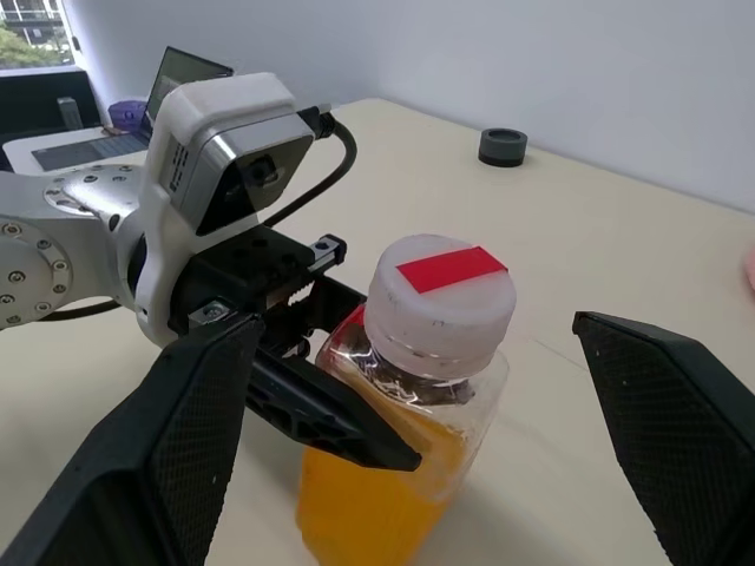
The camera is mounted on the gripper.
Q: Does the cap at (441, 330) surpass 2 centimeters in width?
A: Yes
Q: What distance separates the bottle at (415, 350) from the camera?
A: Roughly 12.3 centimeters
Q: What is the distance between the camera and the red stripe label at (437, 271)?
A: Roughly 12.7 centimeters
